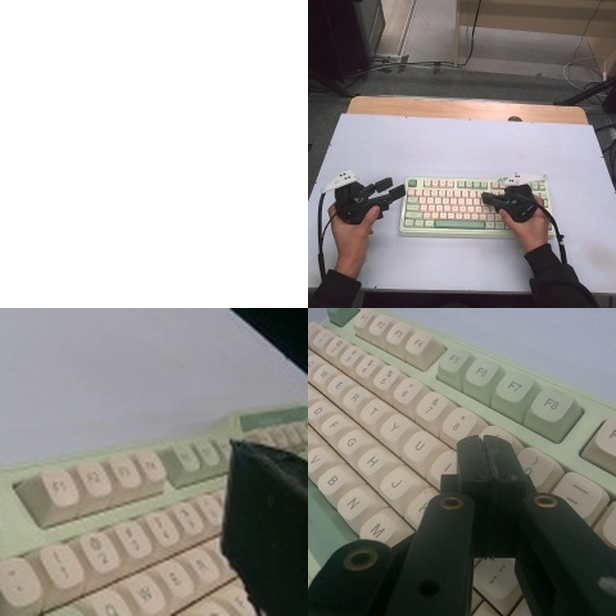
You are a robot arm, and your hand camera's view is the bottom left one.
Input: The spot at (23, 387) is how far from the camera?
A. 30.0 cm
B. 16.6 cm
Output: A
Input: 30 cm — is the keyboard at pixel (109, 609) closer than that to the camera?
A. Yes
B. No
Output: A
Input: From where this photo was taken, how far away is the spot at (241, 533)?
A. 10.4 cm
B. 5.3 cm
Output: A
Input: What depth does the camera see the spot at (172, 341) at?
A. 11.8 cm
B. 101.2 cm
C. 24.2 cm
D. 49.5 cm
Output: D
Input: distance from camera to the spot at (99, 546)?
A. 18.3 cm
B. 32.2 cm
Output: A
Input: Judging from the image, how far is the spot at (99, 546) from the keyboard at pixel (109, 609)?
A. 2.3 cm
B. 4.7 cm
Output: A
